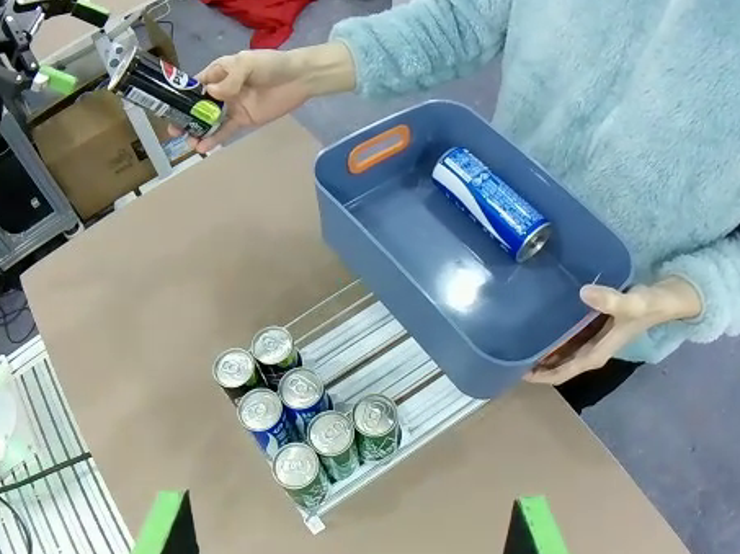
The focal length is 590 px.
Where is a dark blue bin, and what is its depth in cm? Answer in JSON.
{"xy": [484, 312], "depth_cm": 56.8}
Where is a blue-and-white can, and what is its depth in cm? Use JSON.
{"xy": [510, 219], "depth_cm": 55.3}
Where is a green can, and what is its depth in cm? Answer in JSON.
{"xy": [376, 415], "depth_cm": 64.5}
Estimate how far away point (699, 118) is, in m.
0.45
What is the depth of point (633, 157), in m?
0.54
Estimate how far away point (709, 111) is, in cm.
43.9
